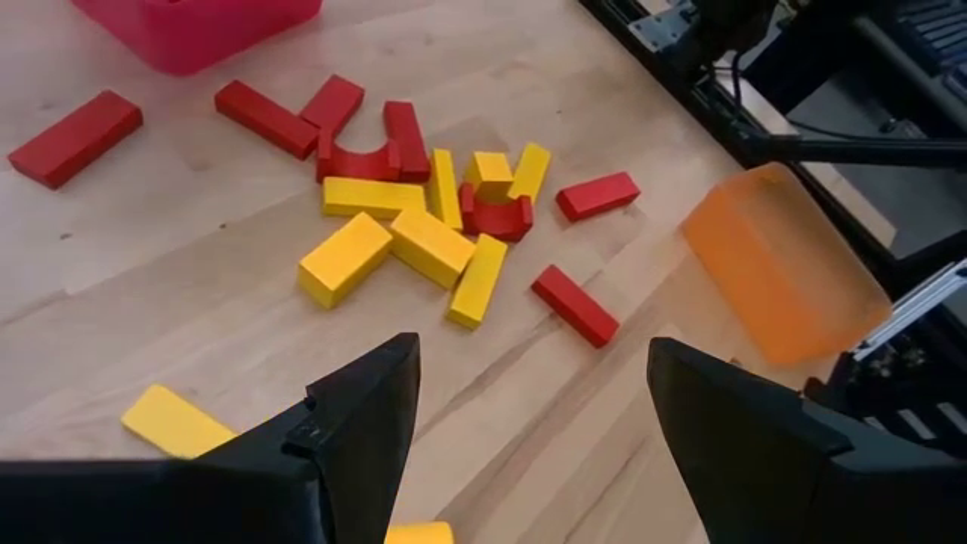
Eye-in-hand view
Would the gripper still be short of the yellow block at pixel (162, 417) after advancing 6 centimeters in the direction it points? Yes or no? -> Yes
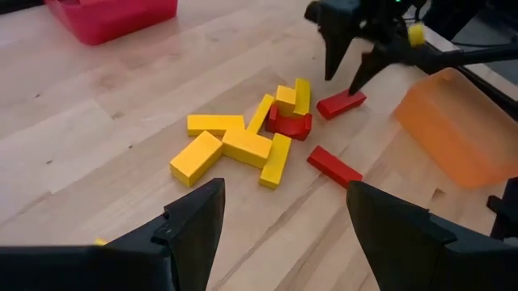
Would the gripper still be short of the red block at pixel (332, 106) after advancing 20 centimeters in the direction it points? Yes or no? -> Yes
